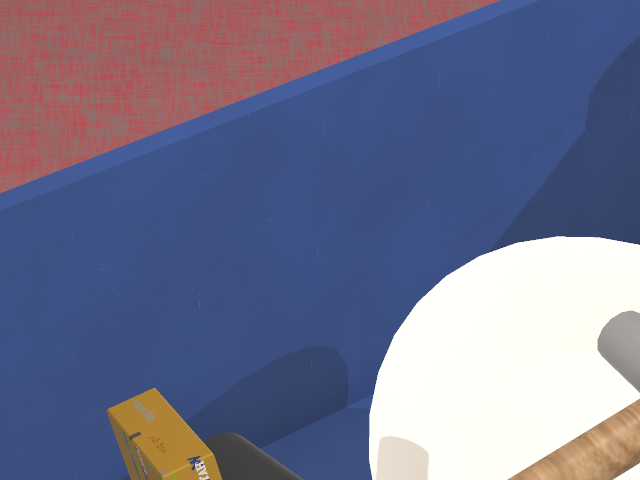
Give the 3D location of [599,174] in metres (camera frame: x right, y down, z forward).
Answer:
(0.155, -0.036, 1.365)

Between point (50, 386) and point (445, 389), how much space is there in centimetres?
19.4

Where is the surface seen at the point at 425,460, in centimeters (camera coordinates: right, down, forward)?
(5.1, 10.6, 118.1)

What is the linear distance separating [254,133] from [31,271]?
129mm

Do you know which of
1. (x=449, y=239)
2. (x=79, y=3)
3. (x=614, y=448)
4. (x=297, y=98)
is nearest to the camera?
(x=614, y=448)

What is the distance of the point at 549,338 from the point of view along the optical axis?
1.242 meters

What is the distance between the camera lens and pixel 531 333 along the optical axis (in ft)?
4.064

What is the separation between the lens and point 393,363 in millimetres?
1190

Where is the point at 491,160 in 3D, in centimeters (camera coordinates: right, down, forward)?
(9.0, -4.2, 129.5)

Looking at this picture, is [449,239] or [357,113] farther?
[449,239]

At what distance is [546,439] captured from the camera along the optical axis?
3.988 ft

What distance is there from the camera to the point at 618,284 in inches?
49.59

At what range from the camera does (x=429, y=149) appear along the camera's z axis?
1.257 m

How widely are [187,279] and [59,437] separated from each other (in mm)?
98

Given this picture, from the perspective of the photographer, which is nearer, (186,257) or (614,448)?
(614,448)

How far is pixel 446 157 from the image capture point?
1.270 metres

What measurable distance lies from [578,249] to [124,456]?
0.266m

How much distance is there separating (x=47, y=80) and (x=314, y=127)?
1.578m

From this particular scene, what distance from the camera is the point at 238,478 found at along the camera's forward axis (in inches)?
46.44

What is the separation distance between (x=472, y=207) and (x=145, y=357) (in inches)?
8.34

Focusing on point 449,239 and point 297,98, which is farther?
point 449,239

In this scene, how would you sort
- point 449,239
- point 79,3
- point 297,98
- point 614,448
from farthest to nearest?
point 79,3 > point 449,239 > point 297,98 > point 614,448

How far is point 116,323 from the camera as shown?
3.843 ft
